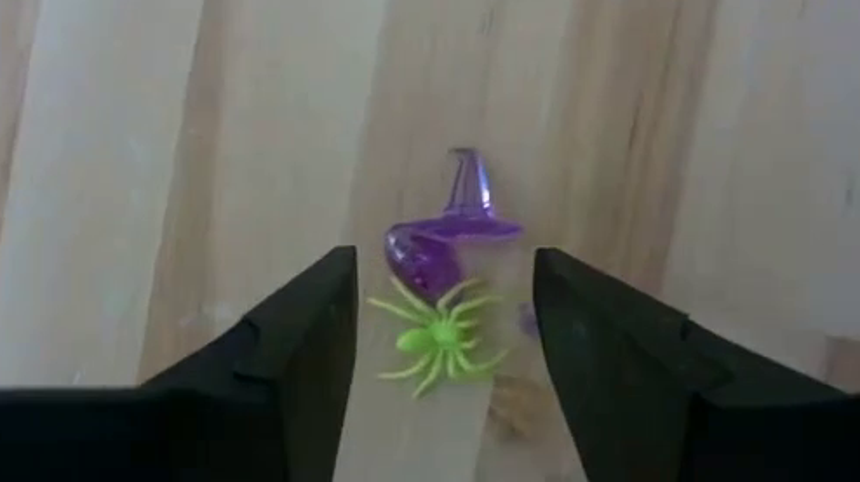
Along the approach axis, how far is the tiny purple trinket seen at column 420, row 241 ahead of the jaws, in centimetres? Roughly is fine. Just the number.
3

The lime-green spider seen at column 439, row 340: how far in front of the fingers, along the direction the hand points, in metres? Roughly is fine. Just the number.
0.02

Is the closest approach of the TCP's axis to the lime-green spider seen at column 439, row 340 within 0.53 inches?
No

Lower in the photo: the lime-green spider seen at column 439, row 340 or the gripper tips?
The lime-green spider seen at column 439, row 340

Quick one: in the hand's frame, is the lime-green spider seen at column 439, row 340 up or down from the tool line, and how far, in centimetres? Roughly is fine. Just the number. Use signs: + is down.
3

